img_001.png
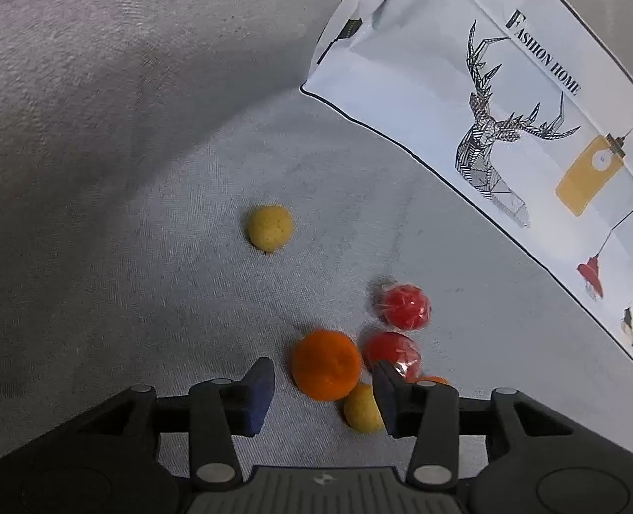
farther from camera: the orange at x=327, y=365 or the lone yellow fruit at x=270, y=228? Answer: lone yellow fruit
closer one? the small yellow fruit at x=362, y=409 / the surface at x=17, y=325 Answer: surface at x=17, y=325
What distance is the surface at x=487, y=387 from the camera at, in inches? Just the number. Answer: 10
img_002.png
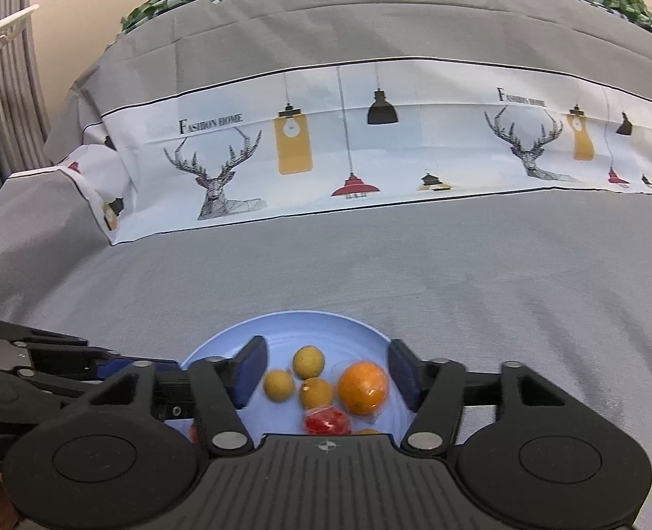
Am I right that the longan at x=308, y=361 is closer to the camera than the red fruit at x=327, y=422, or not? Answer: nope
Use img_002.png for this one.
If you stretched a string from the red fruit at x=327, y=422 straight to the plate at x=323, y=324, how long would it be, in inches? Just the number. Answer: 4
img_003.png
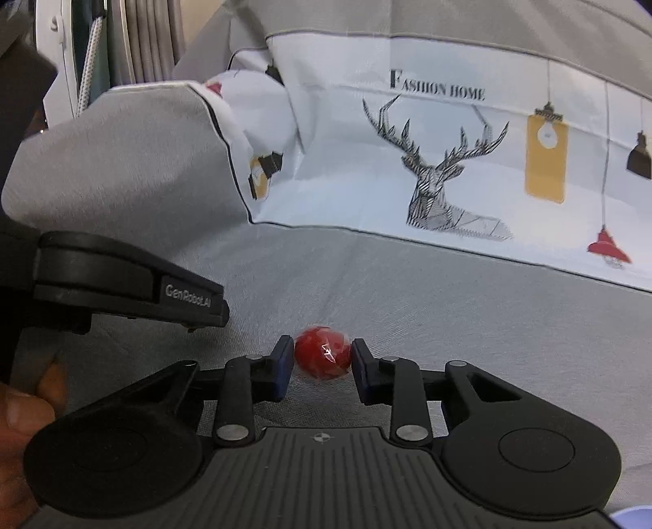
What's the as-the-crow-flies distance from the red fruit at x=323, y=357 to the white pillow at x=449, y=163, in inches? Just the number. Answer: 12
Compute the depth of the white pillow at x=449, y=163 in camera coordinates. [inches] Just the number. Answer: 14
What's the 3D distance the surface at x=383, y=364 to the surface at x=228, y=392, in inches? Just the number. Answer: 2
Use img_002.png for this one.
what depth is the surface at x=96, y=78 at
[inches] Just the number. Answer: 20
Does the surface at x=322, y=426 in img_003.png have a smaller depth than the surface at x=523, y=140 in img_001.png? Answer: yep
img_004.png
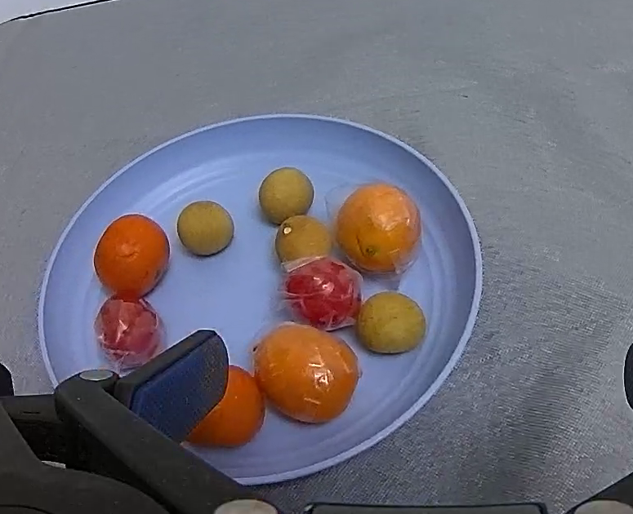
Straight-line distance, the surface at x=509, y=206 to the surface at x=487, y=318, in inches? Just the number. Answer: 3
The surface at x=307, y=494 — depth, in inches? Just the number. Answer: 8
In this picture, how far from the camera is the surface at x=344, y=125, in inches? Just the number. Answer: 12
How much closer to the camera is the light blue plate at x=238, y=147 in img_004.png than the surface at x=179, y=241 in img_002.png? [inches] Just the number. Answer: 6
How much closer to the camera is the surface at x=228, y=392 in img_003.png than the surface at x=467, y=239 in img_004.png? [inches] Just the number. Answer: 7
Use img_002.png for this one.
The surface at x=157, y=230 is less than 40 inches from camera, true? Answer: yep
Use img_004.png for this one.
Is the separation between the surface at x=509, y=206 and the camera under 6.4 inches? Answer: nope
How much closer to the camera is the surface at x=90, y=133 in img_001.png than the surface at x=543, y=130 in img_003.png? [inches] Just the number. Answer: 7
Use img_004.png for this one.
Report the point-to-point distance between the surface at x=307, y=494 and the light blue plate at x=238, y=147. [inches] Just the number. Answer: 7
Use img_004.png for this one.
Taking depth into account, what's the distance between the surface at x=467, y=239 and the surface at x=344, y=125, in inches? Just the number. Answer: 4
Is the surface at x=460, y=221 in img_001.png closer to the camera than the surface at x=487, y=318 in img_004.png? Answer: nope
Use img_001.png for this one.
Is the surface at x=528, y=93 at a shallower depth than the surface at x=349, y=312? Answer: nope
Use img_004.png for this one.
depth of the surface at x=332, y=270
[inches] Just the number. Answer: 10
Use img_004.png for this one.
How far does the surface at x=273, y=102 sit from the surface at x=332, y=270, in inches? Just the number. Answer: 7
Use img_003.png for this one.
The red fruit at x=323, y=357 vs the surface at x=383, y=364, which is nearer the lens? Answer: surface at x=383, y=364
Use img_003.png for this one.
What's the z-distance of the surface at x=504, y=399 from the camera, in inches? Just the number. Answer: 3
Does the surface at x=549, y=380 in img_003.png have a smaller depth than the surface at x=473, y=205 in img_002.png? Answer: yep
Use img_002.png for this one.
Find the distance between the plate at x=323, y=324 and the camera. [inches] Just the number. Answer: 11
